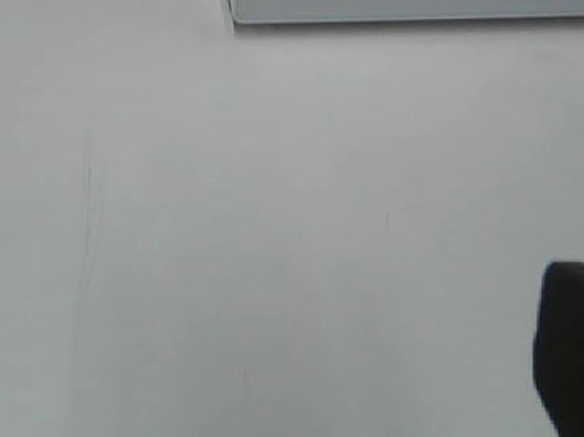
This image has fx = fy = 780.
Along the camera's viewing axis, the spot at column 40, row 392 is 382 mm out.
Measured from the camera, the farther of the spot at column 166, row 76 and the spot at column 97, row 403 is the spot at column 166, row 76.
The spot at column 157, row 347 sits 400 mm from the camera.
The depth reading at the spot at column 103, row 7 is 549 mm.
